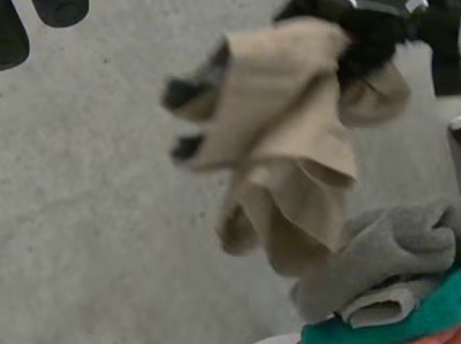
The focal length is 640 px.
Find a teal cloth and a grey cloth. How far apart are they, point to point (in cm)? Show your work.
Teal cloth: pixel (455, 301), depth ≈ 57.6 cm
Grey cloth: pixel (384, 306), depth ≈ 58.7 cm
Difference across the image ≈ 6.3 cm
Depth difference = 58.7 - 57.6 = 1.1 cm
Total distance = √(difference across the image² + depth difference²) = √(6.3² + 1.1²) = 6.4 cm
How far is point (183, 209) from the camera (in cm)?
93.6
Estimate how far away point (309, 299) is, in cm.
64.5
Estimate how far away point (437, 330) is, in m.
0.57
